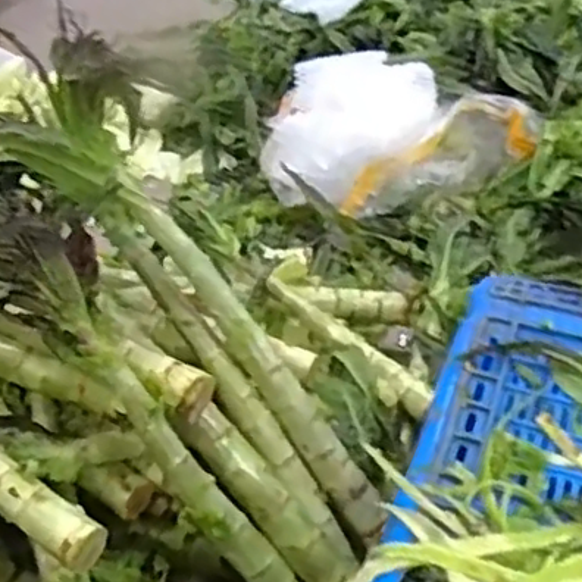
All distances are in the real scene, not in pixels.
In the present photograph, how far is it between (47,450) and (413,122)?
0.973 meters

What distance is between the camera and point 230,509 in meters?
0.837

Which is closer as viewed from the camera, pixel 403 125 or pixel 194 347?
pixel 194 347

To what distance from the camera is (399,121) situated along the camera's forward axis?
5.169ft

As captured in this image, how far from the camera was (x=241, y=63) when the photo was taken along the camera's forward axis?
192.1 centimetres

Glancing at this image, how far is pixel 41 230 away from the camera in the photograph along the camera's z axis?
30.02 inches

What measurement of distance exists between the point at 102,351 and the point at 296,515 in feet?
0.822

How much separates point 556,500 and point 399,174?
3.240 ft

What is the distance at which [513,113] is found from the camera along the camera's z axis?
1.504 metres

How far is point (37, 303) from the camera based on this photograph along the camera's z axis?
2.616 ft

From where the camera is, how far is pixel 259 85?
1.849m

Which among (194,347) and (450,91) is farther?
(450,91)

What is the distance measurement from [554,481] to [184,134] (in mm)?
1477

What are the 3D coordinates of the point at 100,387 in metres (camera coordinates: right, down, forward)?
(-0.196, 0.099, 0.879)

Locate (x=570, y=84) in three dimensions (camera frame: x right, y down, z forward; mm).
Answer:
(491, -364, 1566)

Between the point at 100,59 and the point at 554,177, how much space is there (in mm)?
926

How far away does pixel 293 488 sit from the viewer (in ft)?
2.926

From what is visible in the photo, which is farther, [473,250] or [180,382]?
[473,250]

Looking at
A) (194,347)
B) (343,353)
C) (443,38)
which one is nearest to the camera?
(194,347)

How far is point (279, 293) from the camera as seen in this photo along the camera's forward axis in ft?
3.936

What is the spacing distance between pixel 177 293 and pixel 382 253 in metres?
0.652

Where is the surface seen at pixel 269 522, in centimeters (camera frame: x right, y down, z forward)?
(-2.1, 22.6, 84.5)

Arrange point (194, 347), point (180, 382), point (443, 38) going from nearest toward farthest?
point (180, 382)
point (194, 347)
point (443, 38)
